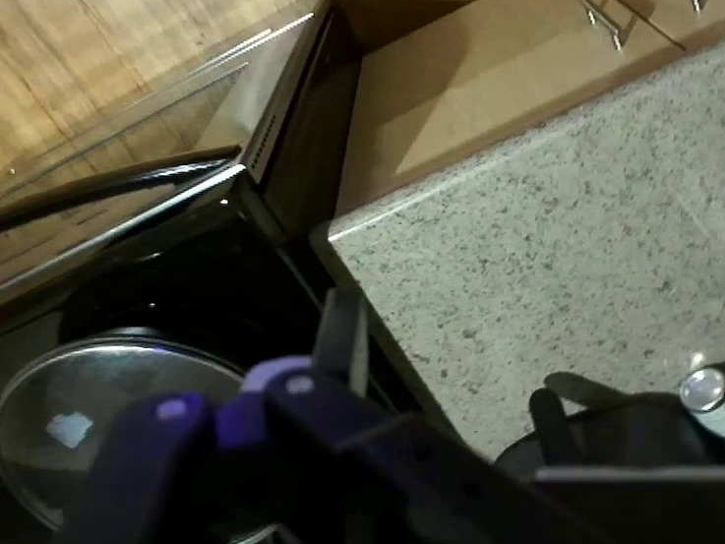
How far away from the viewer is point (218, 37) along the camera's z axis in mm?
1426

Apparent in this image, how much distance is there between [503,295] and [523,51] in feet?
1.281

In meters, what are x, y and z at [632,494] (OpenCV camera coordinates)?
(0.035, 0.029, 0.093)

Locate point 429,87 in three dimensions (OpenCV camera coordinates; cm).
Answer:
(9.5, -26.1, 100.3)

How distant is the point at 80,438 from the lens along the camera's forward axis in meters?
0.645

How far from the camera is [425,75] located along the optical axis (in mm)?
1065

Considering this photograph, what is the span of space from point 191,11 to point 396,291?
3.079 ft

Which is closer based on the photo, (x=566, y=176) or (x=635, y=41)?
(x=566, y=176)

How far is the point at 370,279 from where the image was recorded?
0.704 m

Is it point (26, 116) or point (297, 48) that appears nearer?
point (297, 48)

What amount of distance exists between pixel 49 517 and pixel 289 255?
336 millimetres

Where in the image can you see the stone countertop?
[582,268]

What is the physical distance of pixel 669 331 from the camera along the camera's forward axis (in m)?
0.724

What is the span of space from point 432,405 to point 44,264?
408 millimetres

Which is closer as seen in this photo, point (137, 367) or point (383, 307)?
point (137, 367)

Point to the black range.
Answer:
(199,259)

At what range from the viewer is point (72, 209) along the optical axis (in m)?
0.746

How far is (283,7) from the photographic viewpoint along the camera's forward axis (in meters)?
1.389

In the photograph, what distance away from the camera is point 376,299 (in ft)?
2.347
